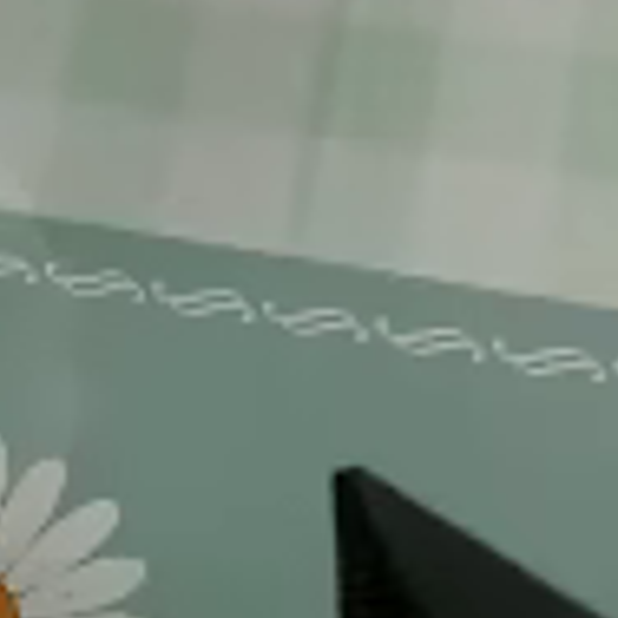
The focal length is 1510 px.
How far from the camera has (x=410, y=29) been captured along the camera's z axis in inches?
18.99

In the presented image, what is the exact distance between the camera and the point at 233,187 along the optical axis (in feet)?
1.57

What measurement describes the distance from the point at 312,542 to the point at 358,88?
0.14 metres

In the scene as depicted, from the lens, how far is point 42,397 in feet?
1.56

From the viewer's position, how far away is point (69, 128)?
1.598 ft

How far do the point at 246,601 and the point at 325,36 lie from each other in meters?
0.18

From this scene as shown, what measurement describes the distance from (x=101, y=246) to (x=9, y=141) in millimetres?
48

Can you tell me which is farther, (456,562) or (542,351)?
(542,351)

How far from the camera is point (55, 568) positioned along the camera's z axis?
46.6 cm

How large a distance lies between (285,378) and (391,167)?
0.07m

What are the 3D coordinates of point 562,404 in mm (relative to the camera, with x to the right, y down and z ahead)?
(74, 28, 461)

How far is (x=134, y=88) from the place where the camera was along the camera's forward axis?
1.598ft

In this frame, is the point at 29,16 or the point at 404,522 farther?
the point at 29,16

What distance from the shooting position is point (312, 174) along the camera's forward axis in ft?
1.57

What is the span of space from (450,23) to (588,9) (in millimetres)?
42

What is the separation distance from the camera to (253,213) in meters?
0.48

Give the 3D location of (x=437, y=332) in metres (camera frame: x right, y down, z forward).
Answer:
(0.039, 0.007, 0.468)

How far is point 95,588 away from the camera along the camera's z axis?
0.46 meters

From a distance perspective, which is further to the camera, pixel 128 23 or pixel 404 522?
pixel 128 23

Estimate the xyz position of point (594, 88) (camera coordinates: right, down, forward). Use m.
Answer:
(0.088, -0.068, 0.475)

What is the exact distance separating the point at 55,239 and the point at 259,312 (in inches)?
2.78
